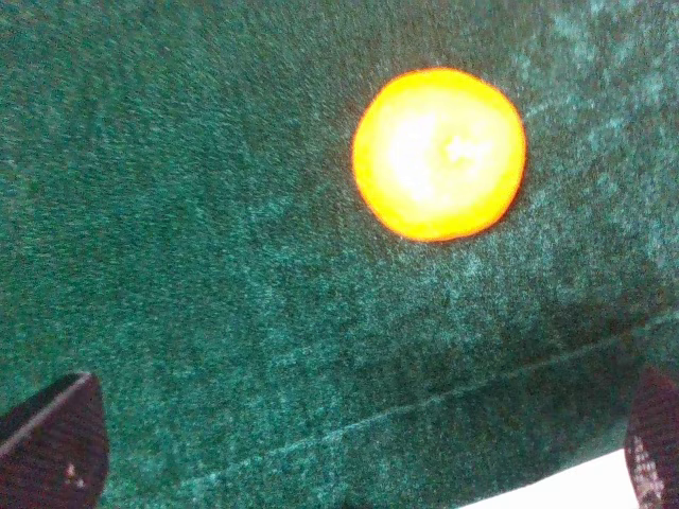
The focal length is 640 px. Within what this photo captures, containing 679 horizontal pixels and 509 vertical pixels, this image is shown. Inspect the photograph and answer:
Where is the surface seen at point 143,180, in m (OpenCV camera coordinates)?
(-0.091, -0.033, 0.302)

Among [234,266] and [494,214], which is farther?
[234,266]

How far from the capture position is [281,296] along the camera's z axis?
0.314m

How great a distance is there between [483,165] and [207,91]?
0.435 feet

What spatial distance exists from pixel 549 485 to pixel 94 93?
298 millimetres

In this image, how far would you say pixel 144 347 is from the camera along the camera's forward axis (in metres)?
0.309

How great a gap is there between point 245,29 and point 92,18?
0.224ft

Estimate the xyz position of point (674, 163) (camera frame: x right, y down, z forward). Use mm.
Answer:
(171, -45, 332)

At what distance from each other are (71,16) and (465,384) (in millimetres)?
256

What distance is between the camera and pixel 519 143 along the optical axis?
0.272m

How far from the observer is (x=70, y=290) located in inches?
11.92

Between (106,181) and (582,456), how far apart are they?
27.6 cm

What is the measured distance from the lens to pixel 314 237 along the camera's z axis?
0.313m

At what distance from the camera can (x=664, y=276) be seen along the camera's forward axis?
13.26 inches

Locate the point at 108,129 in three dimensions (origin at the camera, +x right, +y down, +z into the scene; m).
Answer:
(-0.106, -0.056, 0.299)

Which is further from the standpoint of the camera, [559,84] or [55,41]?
[559,84]

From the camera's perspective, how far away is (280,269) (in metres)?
0.313

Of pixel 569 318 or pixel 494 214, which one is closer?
pixel 494 214

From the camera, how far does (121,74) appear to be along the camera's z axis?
11.74 inches

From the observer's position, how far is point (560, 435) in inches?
13.27

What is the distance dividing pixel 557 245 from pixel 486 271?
0.039 m
